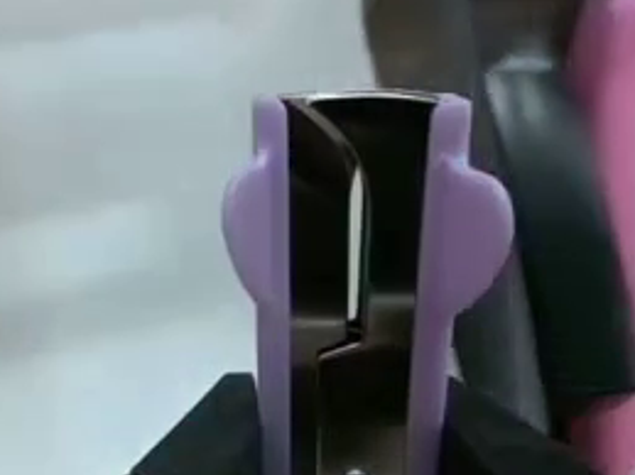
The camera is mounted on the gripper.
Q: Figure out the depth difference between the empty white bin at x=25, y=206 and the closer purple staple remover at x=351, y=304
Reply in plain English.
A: 147 millimeters farther.
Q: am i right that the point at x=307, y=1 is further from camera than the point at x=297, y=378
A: Yes
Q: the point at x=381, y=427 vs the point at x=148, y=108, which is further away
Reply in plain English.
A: The point at x=148, y=108 is more distant.
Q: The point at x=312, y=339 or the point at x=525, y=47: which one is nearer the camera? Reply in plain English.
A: the point at x=312, y=339
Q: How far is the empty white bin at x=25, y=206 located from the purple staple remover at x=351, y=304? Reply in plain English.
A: 173 millimeters or so.
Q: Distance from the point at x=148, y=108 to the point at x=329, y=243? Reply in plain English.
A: Close to 176 millimeters.
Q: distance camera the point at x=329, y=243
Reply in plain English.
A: Its depth is about 84 millimeters.
